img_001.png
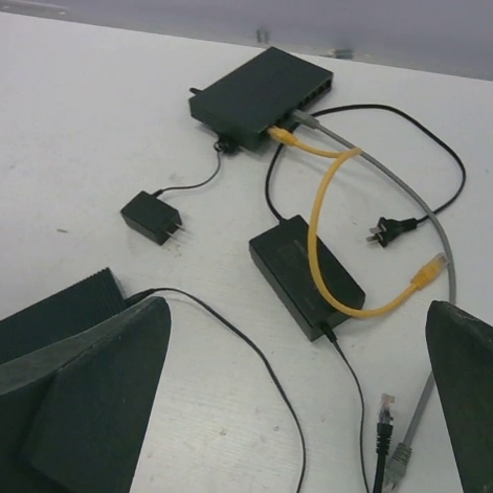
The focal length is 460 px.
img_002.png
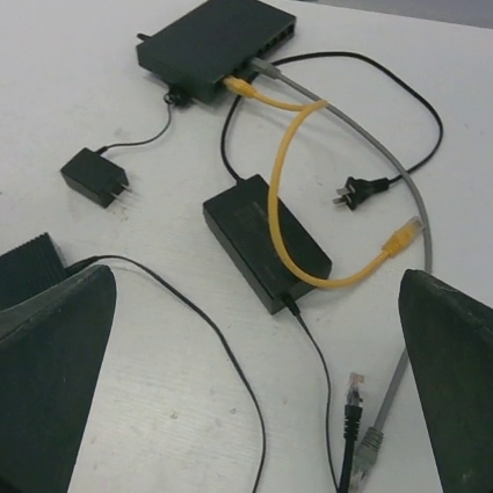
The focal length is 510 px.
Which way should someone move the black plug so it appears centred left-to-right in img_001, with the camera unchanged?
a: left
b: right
b
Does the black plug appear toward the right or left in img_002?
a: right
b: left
b
